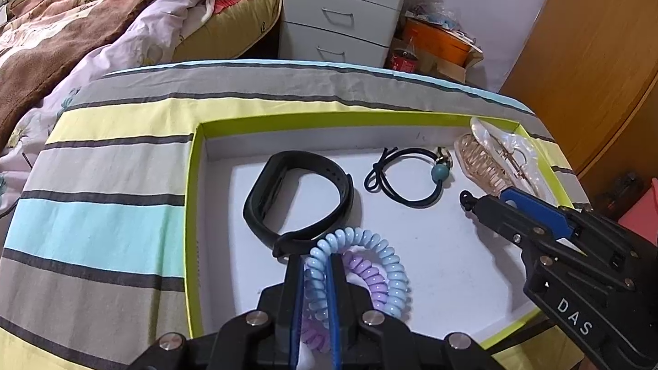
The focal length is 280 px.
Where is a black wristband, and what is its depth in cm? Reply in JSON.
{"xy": [295, 242], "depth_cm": 13.3}
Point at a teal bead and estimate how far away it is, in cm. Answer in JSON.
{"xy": [440, 171], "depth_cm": 18.3}
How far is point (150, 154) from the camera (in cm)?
17.3
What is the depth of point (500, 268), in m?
0.158
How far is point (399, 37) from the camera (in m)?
0.963
